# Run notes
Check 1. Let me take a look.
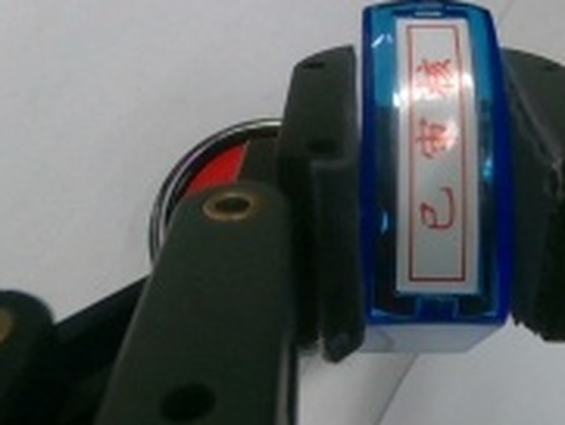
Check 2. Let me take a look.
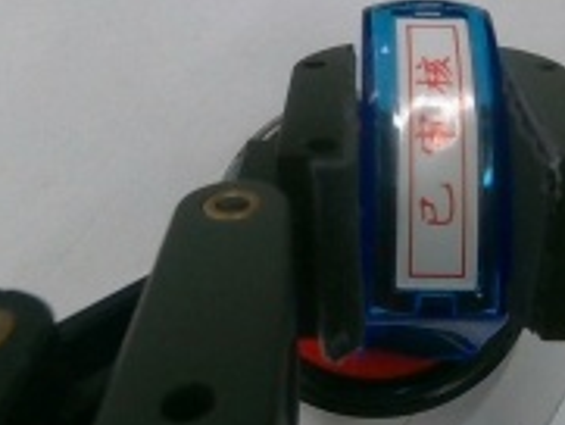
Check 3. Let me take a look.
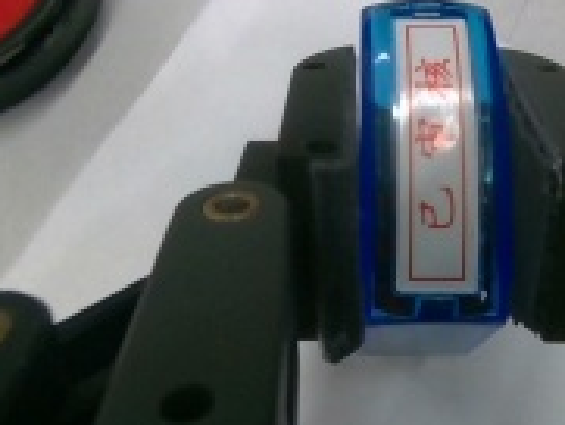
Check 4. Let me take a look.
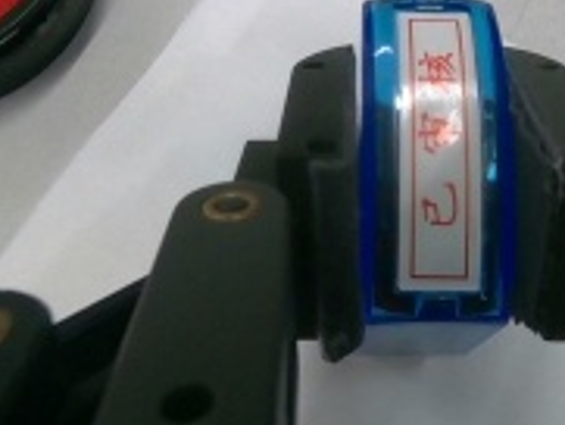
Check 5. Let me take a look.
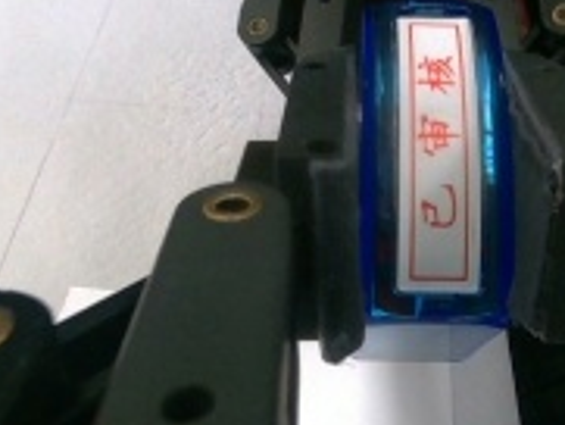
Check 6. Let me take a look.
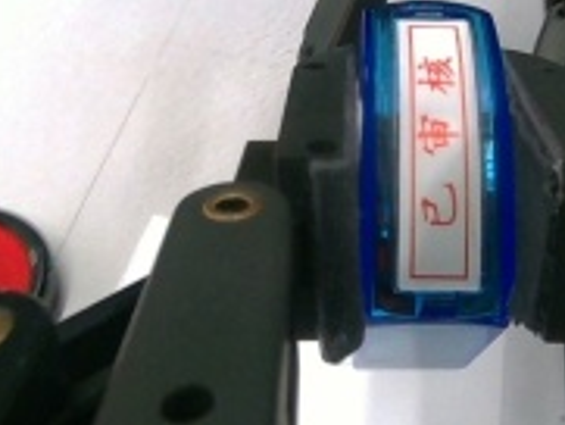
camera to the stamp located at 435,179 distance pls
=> around 9.8cm
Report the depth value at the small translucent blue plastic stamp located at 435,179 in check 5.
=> around 9.9cm
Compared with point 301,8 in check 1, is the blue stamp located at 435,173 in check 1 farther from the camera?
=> no
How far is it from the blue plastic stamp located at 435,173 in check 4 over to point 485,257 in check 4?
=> around 1.5cm
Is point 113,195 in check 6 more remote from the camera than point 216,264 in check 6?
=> yes
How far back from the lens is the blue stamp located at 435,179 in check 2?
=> around 9.8cm
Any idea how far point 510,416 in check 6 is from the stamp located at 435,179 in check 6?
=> around 17.3cm
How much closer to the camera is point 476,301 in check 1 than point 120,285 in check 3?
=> 3.9cm
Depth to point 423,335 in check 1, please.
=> around 10.6cm
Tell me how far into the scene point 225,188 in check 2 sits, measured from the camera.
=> around 8.5cm
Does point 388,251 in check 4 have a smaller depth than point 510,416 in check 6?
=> yes
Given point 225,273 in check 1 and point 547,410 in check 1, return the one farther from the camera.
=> point 547,410 in check 1
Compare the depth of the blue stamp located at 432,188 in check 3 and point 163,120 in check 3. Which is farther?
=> point 163,120 in check 3
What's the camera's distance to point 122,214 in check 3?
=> around 14.2cm
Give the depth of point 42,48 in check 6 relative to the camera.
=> around 34.2cm
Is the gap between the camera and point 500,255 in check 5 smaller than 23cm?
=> yes
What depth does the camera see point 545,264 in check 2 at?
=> around 8.6cm
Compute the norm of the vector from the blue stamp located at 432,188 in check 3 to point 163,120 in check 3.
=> around 7.0cm
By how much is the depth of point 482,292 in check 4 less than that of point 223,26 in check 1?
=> 13.3cm
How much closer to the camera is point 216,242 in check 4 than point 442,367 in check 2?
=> 5.5cm
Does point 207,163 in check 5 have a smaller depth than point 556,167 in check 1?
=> no
